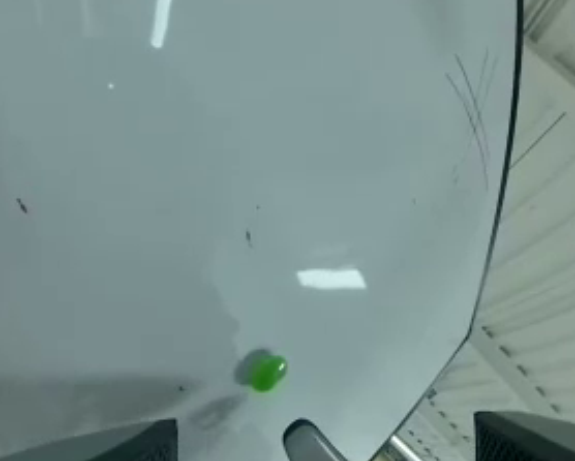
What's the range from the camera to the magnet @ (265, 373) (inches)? Around 7.7 inches.
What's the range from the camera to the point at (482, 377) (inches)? Around 94.4 inches.
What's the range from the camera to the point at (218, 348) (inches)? Around 7.0 inches.
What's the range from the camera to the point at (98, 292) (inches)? Around 5.0 inches.
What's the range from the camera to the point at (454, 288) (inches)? Around 17.9 inches.
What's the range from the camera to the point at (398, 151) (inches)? Around 9.2 inches.
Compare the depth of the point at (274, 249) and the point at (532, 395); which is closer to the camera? The closer one is the point at (274, 249).
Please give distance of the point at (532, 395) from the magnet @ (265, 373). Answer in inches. Around 119.6 inches, point to point.
